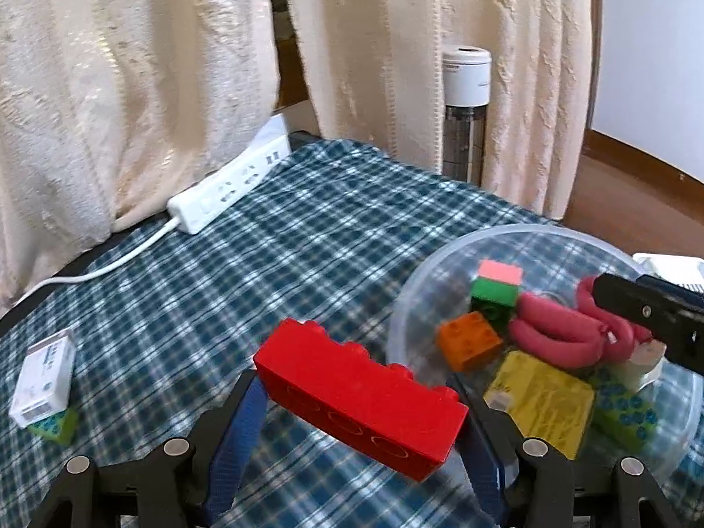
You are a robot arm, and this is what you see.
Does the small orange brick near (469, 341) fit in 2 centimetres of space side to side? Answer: no
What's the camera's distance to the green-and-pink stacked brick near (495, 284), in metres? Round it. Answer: ~0.23 metres
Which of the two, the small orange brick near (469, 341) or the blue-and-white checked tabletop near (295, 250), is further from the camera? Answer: the blue-and-white checked tabletop
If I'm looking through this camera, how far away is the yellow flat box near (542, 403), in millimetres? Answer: ~161 millimetres
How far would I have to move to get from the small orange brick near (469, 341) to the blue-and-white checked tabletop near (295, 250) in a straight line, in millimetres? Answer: ~187 millimetres
